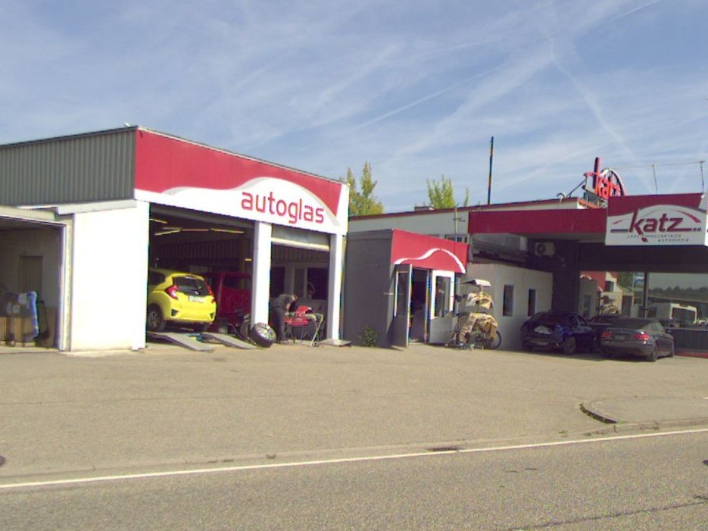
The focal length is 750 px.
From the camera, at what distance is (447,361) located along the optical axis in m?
18.5

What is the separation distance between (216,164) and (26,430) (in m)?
11.1

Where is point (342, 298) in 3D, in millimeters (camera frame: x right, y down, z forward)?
(-336, 1006, 23548)

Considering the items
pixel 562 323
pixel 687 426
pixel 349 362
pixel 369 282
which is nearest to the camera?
pixel 687 426

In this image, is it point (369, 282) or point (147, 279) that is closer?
point (147, 279)

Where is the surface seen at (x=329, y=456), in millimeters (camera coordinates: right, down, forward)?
(-291, 2209, 8860)

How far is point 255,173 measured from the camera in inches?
803

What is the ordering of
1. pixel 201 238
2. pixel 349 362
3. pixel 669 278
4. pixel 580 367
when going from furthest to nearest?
pixel 669 278 > pixel 201 238 > pixel 580 367 > pixel 349 362

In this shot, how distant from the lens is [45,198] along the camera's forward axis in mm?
17506

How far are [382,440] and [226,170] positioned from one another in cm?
1141

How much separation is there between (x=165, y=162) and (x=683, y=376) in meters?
14.1

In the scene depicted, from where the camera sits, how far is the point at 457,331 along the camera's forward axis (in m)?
23.8

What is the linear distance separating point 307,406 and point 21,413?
4.07m

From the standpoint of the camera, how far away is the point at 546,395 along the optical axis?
14.6m

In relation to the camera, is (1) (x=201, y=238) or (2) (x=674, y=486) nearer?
(2) (x=674, y=486)

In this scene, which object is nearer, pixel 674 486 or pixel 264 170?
pixel 674 486

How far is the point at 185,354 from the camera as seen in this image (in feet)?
52.1

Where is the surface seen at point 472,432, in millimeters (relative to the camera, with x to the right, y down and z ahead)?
(1734, 2344, 10613)

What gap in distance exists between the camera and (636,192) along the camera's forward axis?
23326mm

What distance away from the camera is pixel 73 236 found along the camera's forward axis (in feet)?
52.6

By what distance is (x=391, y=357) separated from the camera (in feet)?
60.7

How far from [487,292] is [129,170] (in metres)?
13.2

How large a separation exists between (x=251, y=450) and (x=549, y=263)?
2342 centimetres
